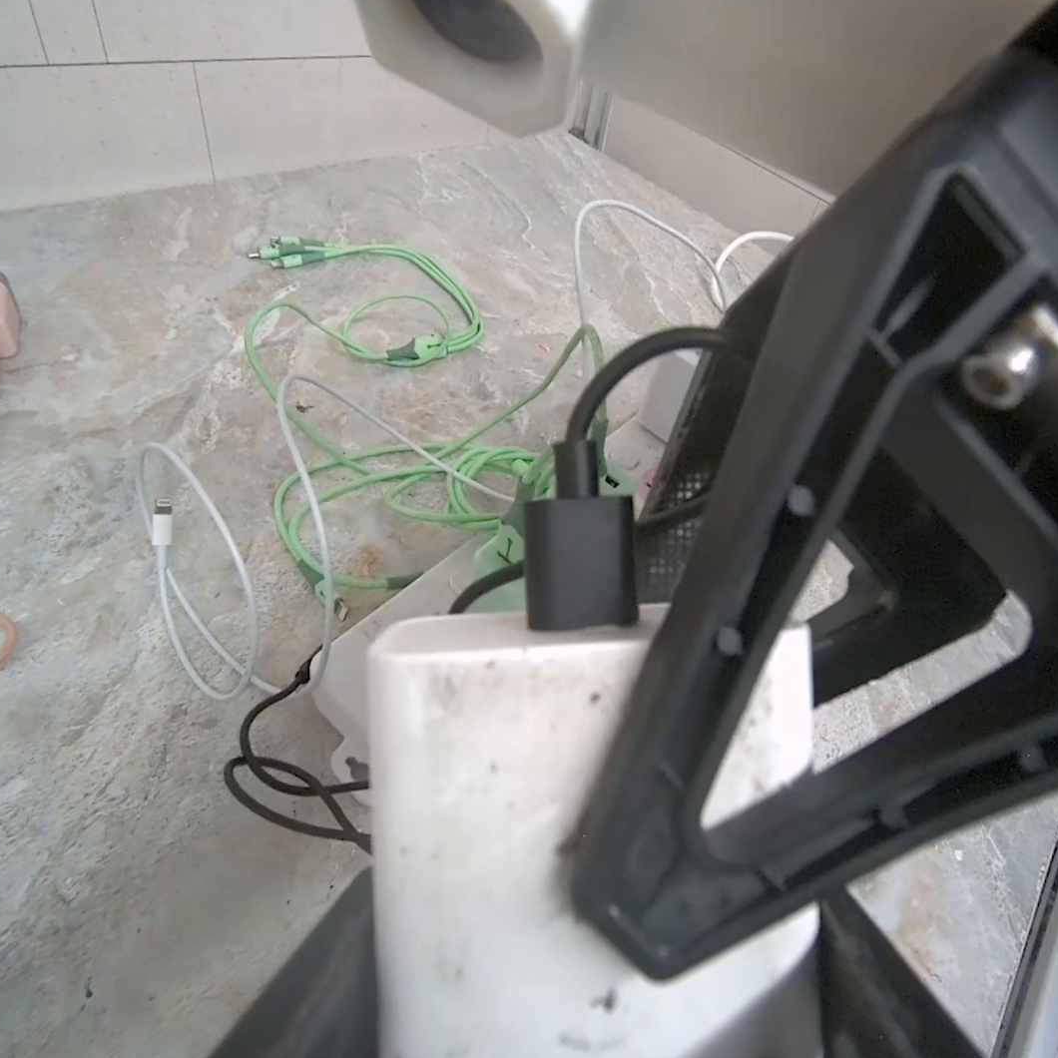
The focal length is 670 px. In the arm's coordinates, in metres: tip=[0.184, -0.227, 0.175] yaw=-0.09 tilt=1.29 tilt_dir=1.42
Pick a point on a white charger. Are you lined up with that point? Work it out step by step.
White charger: at (496, 812)
Spot straight below the gripper: (585, 902)
Gap right in the image ≈ -0.015 m
Gap up in the image ≈ 0.000 m
Image right, in the arm's axes = (cos(yaw), sin(yaw)) = (cos(-0.09), sin(-0.09)) = (0.996, -0.090)
Image up, in the arm's axes = (-sin(yaw), cos(yaw)) = (0.090, 0.996)
Move = gap right * image right + gap up * image up = -0.015 * (0.996, -0.090) + 0.000 * (0.090, 0.996) = (-0.015, 0.001) m
Goal = tip + move = (0.184, -0.227) + (-0.015, 0.001) = (0.169, -0.226) m
Length of the move = sqrt((-0.015)^2 + 0.001^2) = 0.015 m
Lined up (within 0.02 m)? 0.015 < 0.02, so yes
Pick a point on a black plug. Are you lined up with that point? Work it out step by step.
Black plug: at (579, 560)
Spot straight below the gripper: (585, 902)
Gap right in the image ≈ -0.009 m
Gap up in the image ≈ 0.024 m
Image right, in the arm's axes = (cos(yaw), sin(yaw)) = (cos(-0.09), sin(-0.09)) = (0.996, -0.090)
Image up, in the arm's axes = (-sin(yaw), cos(yaw)) = (0.090, 0.996)
Move = gap right * image right + gap up * image up = -0.009 * (0.996, -0.090) + 0.024 * (0.090, 0.996) = (-0.007, 0.025) m
Goal = tip + move = (0.184, -0.227) + (-0.007, 0.025) = (0.177, -0.202) m
Length of the move = sqrt((-0.007)^2 + 0.025^2) = 0.026 m
Lined up (within 0.02 m)? 0.026 >= 0.02, so no
